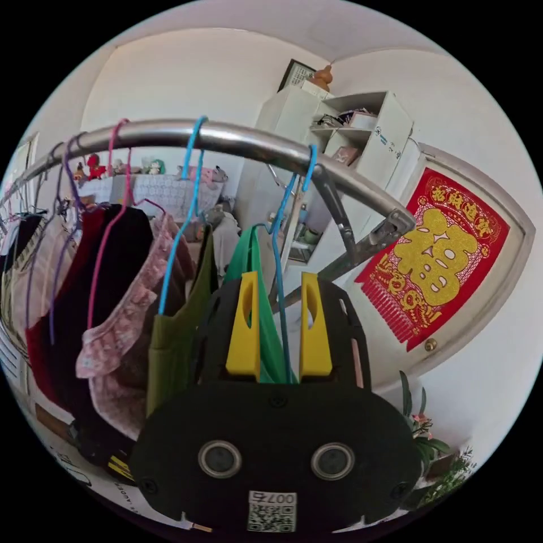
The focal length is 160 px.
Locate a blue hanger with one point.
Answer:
(281, 294)

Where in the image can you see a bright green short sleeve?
[253,266]

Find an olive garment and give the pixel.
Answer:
(178, 334)

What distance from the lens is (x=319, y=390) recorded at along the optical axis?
0.045 m

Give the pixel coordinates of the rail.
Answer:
[226, 137]

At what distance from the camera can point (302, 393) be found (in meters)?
0.045
